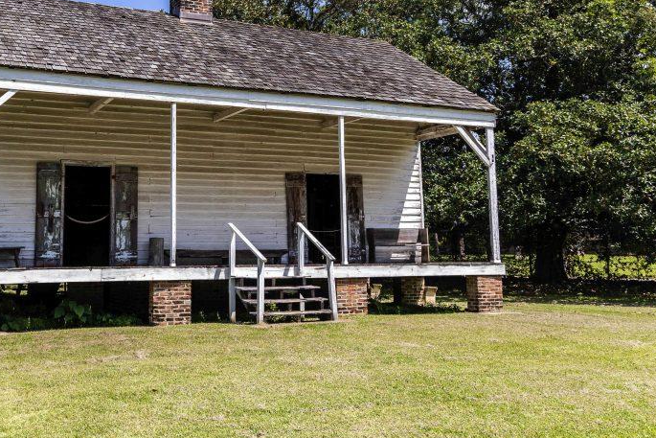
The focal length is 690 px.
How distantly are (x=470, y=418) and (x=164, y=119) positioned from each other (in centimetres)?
930

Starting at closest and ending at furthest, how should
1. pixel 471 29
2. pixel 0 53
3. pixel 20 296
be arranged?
pixel 0 53, pixel 20 296, pixel 471 29

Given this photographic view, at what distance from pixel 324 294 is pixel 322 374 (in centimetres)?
532

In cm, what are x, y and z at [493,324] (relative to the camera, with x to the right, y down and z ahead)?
(257, 164, 1163)

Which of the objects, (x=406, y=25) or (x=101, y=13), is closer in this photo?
(x=101, y=13)

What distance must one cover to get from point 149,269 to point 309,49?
723cm

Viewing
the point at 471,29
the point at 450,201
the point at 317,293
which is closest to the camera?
the point at 317,293

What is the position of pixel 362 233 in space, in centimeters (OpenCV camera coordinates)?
(72, 30, 1548)

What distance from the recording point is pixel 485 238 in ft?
74.2

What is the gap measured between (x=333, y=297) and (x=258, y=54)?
5.43 metres

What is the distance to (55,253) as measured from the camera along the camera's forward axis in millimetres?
12123

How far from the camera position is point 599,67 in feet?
67.8

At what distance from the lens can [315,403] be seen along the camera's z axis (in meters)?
5.92

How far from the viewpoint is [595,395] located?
6440 millimetres

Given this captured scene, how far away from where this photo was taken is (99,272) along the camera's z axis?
1023 cm

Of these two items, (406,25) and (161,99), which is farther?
(406,25)

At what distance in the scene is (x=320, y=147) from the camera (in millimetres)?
15026

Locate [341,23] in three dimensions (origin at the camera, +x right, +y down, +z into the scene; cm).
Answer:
(53, -796, 2812)

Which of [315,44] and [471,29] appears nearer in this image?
[315,44]

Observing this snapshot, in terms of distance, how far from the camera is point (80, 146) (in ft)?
40.5

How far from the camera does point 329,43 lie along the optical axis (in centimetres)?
1660

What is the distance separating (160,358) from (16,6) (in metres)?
8.35

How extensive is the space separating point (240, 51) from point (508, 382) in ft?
30.3
